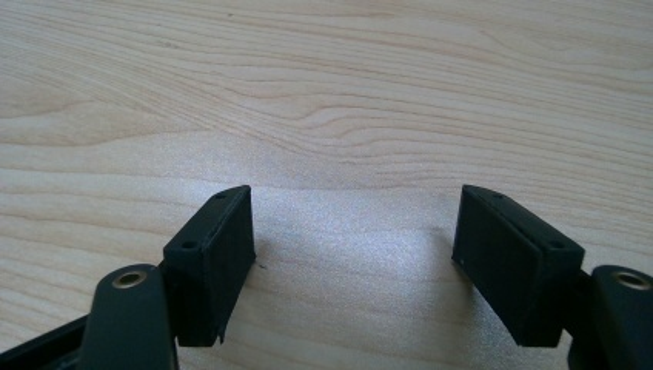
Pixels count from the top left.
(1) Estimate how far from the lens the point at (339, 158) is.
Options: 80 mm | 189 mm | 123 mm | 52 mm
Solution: 123 mm
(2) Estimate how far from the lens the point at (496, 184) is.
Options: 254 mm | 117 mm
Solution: 117 mm
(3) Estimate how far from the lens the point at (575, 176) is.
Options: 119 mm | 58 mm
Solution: 119 mm
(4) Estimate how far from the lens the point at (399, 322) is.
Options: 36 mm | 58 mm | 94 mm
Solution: 94 mm
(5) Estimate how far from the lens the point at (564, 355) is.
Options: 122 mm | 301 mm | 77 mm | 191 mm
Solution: 77 mm
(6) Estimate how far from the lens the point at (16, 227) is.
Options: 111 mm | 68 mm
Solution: 111 mm
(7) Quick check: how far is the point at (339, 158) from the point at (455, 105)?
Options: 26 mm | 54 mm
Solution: 54 mm
